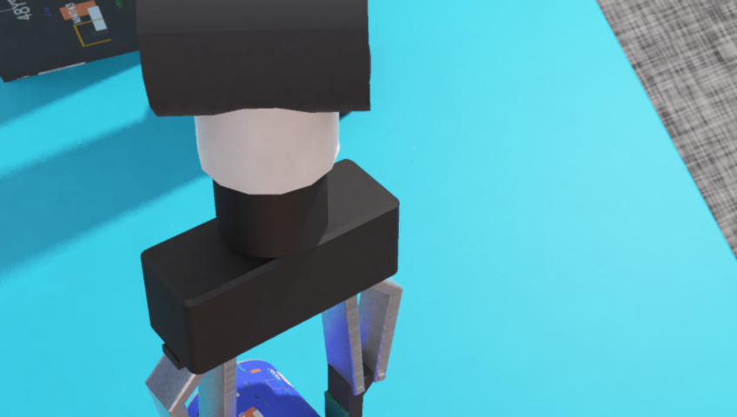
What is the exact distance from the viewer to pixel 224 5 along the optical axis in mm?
497

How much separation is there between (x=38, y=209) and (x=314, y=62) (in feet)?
2.274

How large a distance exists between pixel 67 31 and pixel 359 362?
1.849 ft

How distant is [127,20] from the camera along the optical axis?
3.760 ft

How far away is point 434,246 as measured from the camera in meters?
1.126

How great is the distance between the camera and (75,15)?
1.117m

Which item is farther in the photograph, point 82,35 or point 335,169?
point 82,35

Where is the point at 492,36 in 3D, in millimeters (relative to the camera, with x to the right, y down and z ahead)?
(113, -156, 1199)

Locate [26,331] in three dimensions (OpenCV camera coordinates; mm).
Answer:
(-286, 103, 1103)

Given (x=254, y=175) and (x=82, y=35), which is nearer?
(x=254, y=175)

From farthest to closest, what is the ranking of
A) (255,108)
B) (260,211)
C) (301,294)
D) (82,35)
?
(82,35) > (301,294) > (260,211) > (255,108)

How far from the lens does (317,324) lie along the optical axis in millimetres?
1102

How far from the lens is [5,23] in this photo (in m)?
1.100

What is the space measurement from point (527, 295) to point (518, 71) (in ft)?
0.692

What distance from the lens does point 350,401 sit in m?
0.712

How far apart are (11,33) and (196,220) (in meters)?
0.222

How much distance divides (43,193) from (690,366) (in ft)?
1.869

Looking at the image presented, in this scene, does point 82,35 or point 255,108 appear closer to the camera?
point 255,108

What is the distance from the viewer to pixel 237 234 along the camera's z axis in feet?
1.922

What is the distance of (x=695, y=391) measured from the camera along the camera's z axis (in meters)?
1.078

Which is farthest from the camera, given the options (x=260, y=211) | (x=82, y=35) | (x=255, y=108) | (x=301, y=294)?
(x=82, y=35)

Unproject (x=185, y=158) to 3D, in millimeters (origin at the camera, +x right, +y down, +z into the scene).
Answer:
(-161, -44, 1159)

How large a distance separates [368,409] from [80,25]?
410mm
